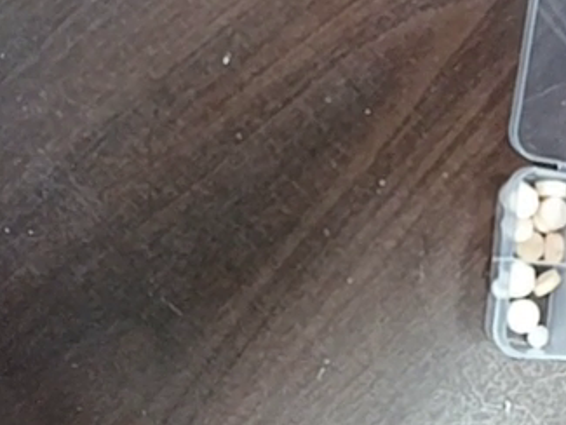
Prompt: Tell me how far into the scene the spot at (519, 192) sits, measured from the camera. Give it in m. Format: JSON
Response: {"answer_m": 0.189}

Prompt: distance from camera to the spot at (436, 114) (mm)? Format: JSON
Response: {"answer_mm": 203}

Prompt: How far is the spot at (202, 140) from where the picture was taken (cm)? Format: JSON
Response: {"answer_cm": 20.3}

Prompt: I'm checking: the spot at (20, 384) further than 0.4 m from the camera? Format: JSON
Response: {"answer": false}

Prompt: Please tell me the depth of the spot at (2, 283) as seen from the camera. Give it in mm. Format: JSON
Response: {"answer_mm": 200}

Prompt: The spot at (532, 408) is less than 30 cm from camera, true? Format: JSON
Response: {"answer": true}

